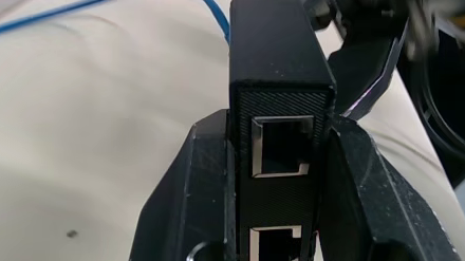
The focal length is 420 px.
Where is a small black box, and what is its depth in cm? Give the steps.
Position in the image: (281, 93)
Edges: (231, 142), (324, 142)
Size in pixels = 324 - 231 = 93 px
True size ≈ 1.8 cm
Depth = focal length * true size / size in pixels = 420 * 1.8 / 93 = 8.1 cm
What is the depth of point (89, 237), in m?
0.19
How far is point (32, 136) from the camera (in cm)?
22.6
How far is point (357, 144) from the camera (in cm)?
7.9
